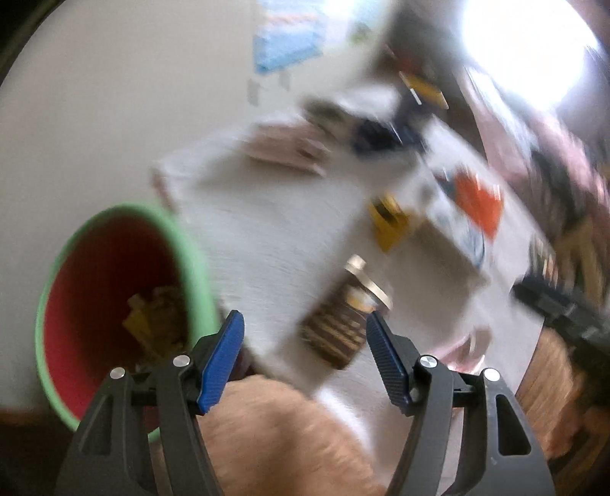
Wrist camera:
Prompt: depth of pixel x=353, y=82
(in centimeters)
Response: Estimated at 122.2 cm.

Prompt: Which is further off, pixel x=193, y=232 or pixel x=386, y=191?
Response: Farther: pixel x=386, y=191

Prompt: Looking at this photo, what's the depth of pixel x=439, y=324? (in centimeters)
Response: Roughly 20.2 cm from the viewpoint.

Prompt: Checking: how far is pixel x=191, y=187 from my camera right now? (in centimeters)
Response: Looks like 23.5 cm.

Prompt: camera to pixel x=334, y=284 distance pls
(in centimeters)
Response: Depth: 20.7 cm.

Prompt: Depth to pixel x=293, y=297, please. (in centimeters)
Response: 19.8 cm or so.

